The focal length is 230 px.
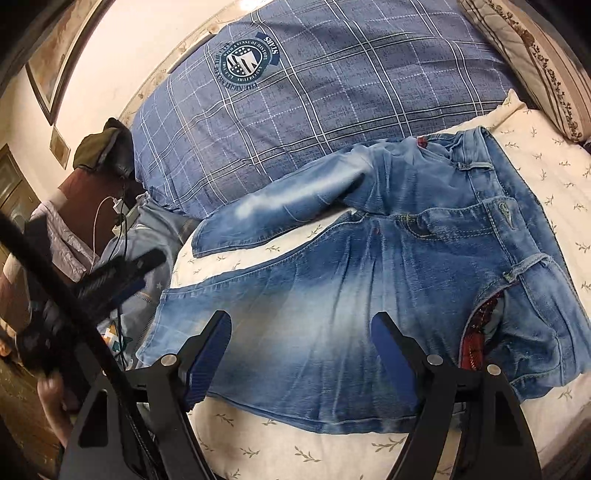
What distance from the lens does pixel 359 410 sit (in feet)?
0.475

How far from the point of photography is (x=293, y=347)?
0.216 m

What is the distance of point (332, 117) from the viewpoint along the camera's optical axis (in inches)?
14.49

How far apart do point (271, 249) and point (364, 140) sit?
0.264 meters

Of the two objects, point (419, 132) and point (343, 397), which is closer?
point (343, 397)

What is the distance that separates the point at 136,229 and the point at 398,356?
0.710 m

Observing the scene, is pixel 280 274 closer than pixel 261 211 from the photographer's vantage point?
Yes

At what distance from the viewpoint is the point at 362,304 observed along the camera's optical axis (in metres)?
0.196

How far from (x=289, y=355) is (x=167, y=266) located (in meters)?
0.449

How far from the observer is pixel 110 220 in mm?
572

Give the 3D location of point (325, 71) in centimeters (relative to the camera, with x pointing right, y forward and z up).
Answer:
(4.9, 32.2, 34.1)

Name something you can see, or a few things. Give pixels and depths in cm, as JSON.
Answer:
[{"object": "blue jeans", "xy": [369, 265], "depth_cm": 22.5}, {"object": "big blue checked quilt", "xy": [332, 85], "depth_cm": 33.4}]

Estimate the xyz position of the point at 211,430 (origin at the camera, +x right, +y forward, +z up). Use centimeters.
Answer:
(-10.5, 19.3, -21.1)

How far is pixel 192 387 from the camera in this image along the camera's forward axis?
0.065 meters

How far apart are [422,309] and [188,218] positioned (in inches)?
24.13

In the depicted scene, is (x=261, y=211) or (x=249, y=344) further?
(x=261, y=211)

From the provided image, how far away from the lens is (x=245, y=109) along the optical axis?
0.407 metres

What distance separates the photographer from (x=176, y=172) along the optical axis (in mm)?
540
